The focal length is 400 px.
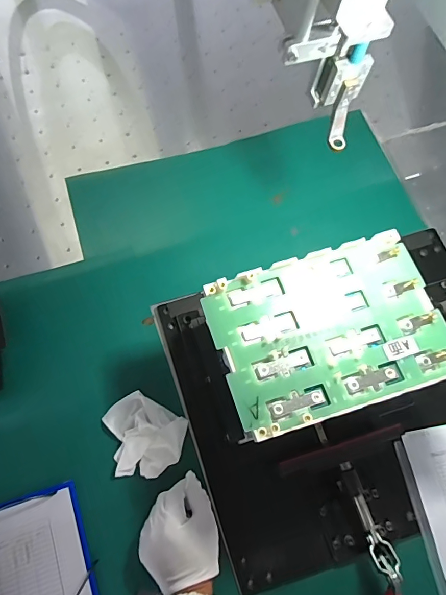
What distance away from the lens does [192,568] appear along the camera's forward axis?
440 millimetres

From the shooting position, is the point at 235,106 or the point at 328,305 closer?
the point at 328,305

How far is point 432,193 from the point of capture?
72.1cm

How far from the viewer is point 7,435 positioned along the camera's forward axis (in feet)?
1.711

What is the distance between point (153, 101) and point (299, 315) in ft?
1.766

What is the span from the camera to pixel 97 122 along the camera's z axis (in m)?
0.732

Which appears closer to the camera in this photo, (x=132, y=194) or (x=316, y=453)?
(x=316, y=453)

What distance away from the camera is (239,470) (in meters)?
0.528

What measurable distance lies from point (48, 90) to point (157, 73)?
208mm

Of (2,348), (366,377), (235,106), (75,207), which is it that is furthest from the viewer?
(235,106)

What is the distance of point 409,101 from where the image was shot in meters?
0.817

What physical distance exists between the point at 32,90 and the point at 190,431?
68.7cm

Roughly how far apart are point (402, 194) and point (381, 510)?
0.503 m

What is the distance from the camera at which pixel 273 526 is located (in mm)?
515

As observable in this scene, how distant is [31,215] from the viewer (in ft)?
2.155

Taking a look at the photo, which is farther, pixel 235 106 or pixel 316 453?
pixel 235 106

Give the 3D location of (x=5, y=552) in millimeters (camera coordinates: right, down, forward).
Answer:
(-273, 320, 470)

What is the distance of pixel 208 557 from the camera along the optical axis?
0.452 meters

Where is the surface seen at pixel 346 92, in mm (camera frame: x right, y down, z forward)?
(130, -220, 452)

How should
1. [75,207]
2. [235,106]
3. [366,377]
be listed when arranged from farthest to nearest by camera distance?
1. [235,106]
2. [75,207]
3. [366,377]

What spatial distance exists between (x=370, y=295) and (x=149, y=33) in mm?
696

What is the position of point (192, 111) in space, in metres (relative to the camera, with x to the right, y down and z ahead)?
(-0.060, -0.343, 0.752)

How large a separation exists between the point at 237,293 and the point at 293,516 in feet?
1.004
